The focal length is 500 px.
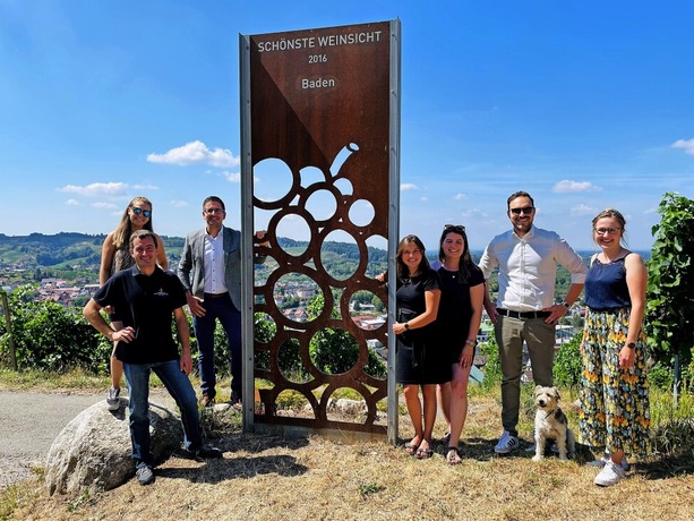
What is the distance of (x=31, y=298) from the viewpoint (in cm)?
868

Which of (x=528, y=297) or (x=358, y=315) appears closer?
(x=528, y=297)

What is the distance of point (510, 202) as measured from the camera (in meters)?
4.00

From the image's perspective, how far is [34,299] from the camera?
8.66 meters

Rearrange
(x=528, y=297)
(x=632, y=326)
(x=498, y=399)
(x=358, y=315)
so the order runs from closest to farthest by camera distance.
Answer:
(x=632, y=326)
(x=528, y=297)
(x=358, y=315)
(x=498, y=399)

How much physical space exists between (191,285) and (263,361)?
1.07m

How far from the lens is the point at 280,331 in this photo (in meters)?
4.69

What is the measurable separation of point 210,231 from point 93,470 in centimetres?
222

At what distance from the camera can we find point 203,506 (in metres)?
3.41

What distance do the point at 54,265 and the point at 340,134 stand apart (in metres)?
21.0

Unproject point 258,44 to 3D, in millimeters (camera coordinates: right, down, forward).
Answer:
(-777, -1898, 4422)

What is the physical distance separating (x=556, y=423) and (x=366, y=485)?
1523 millimetres

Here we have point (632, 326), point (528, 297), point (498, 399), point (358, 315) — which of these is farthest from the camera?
point (498, 399)

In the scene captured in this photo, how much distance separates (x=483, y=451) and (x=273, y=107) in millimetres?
3452

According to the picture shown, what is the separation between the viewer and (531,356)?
13.3 feet

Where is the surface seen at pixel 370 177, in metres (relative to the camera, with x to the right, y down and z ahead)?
(0.20, -0.69, 4.19)

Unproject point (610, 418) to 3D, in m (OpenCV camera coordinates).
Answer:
(1.82, 1.09, 3.50)

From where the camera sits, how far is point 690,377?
22.5 ft

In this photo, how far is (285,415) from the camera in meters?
5.07

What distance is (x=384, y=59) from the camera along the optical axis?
4066 mm

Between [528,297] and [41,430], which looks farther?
[41,430]

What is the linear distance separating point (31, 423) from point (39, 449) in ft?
2.67

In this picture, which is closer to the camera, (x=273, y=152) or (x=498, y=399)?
(x=273, y=152)
